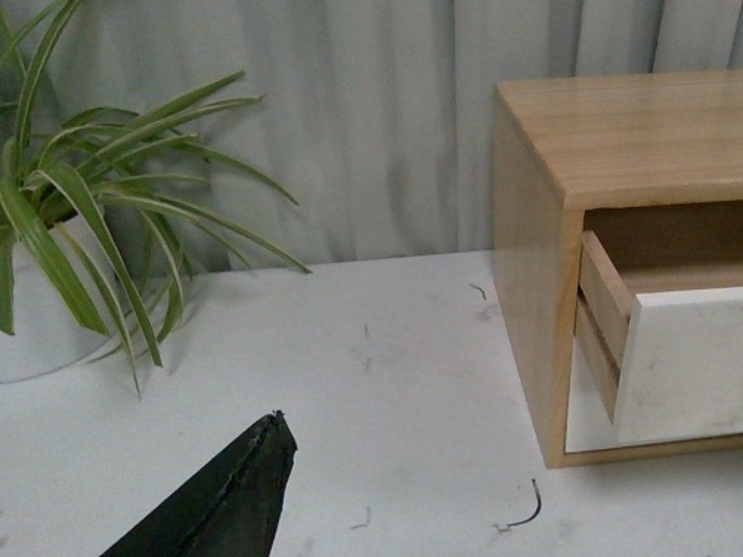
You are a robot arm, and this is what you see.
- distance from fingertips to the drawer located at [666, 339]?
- 15.9 cm
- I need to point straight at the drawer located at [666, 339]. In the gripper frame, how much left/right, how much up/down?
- 7.7 cm right, 7.2 cm down
